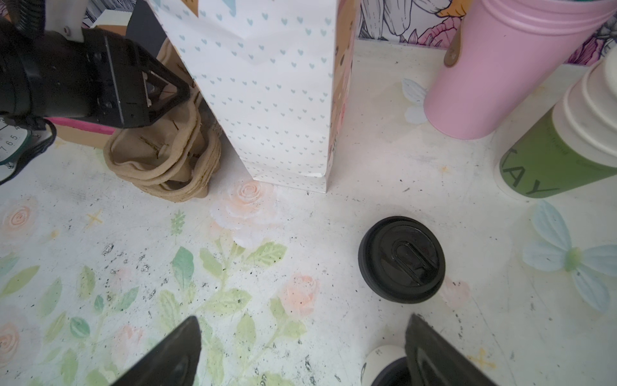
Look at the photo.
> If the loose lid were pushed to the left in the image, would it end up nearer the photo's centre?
yes
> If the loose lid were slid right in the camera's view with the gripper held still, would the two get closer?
no
